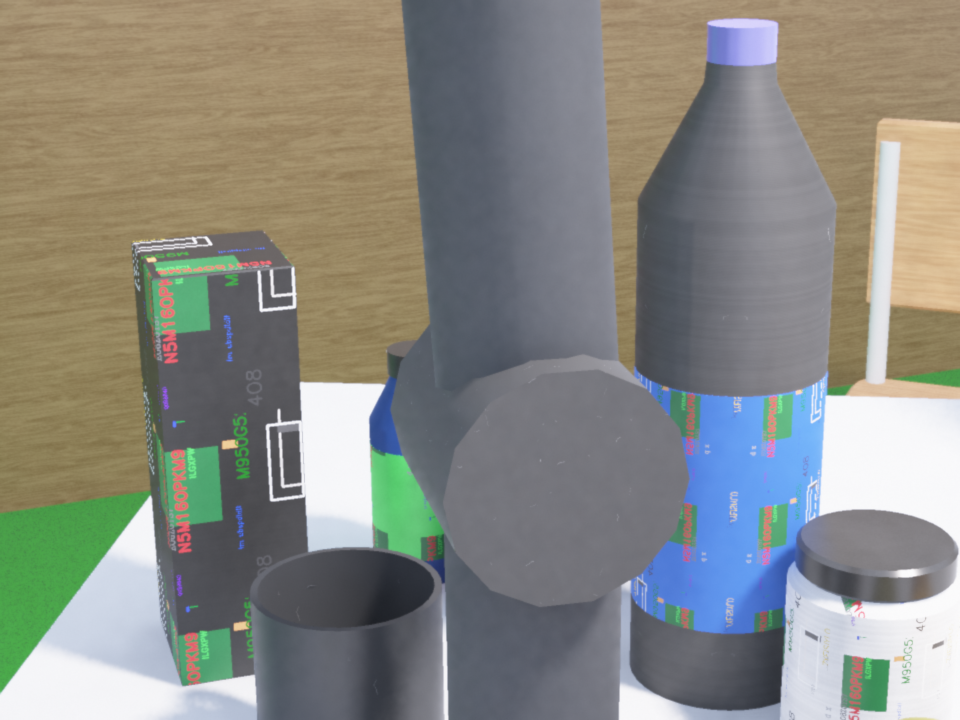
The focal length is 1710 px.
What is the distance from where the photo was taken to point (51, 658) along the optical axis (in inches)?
33.50

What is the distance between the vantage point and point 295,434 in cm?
80.1

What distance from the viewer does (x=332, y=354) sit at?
11.239 feet

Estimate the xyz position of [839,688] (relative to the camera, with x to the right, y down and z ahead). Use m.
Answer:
(0.153, 0.140, 0.726)

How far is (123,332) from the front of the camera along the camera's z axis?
128.16 inches

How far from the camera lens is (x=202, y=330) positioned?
771 mm

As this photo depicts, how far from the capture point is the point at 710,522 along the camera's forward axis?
30.18 inches

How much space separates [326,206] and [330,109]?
190 mm

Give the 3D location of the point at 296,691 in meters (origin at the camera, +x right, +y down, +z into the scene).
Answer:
(-0.073, 0.133, 0.682)

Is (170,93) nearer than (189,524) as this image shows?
No

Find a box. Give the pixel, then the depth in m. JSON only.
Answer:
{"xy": [219, 435], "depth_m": 0.789}

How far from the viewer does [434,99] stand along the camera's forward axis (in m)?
0.52

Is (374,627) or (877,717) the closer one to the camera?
(374,627)

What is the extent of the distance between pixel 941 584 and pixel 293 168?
2.67m

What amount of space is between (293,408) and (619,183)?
9.207 ft

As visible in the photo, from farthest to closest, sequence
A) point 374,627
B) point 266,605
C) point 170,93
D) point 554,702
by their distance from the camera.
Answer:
point 170,93 → point 266,605 → point 374,627 → point 554,702

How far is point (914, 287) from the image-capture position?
8.123 feet

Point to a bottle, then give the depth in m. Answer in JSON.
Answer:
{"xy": [732, 374], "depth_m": 0.743}

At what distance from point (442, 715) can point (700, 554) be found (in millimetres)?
142
